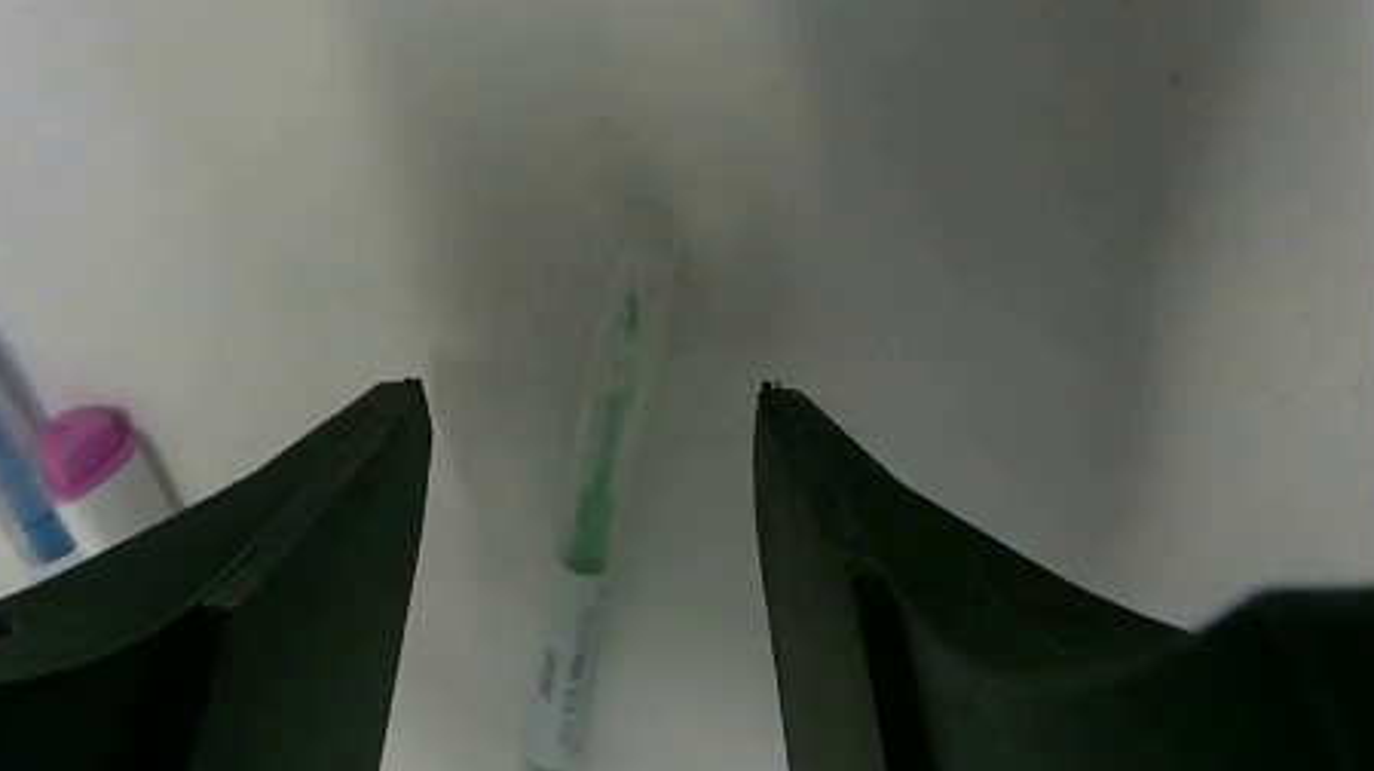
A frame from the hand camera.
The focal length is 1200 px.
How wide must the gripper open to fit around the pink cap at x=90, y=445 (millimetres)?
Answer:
13 millimeters
